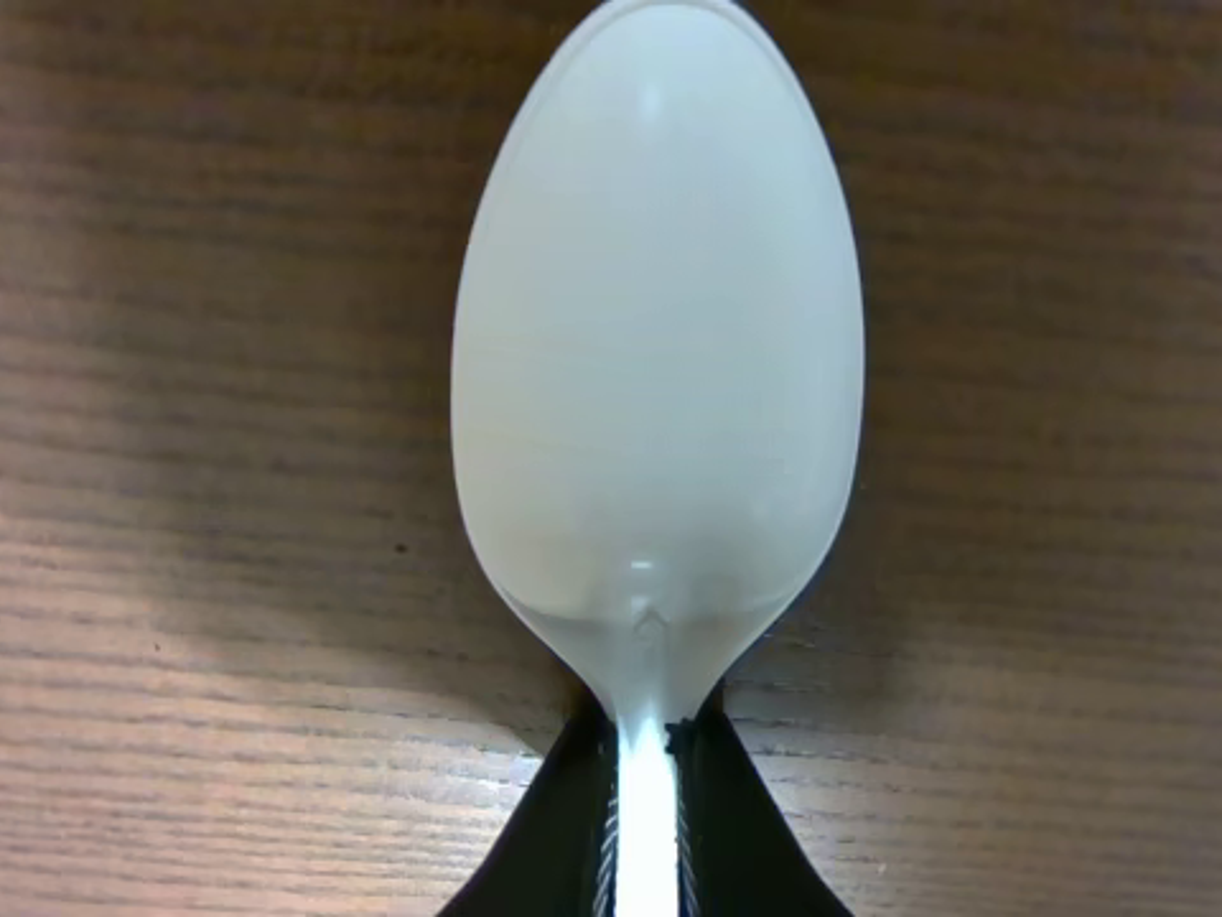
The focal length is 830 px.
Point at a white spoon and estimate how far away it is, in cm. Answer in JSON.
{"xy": [658, 365], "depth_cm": 7.3}
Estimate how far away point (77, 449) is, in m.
0.080
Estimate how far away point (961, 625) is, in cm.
9.0
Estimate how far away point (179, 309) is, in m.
0.075
